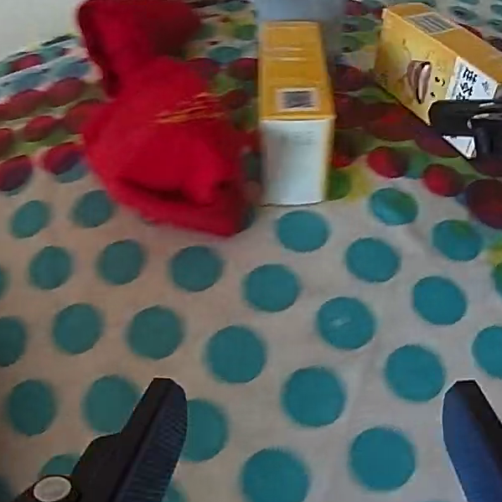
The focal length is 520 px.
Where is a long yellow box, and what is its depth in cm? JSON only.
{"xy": [295, 76], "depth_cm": 22.1}
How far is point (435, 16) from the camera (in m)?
0.267
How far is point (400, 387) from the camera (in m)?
0.189
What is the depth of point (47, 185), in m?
0.243
